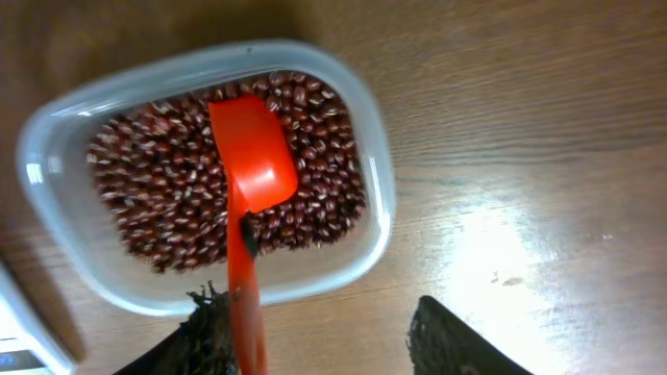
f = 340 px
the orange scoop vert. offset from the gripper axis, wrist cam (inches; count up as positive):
1.1
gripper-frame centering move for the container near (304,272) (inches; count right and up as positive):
[-0.5, -1.7]
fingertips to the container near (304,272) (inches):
3.2
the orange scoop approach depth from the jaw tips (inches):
2.9
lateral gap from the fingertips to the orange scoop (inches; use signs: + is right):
-1.5
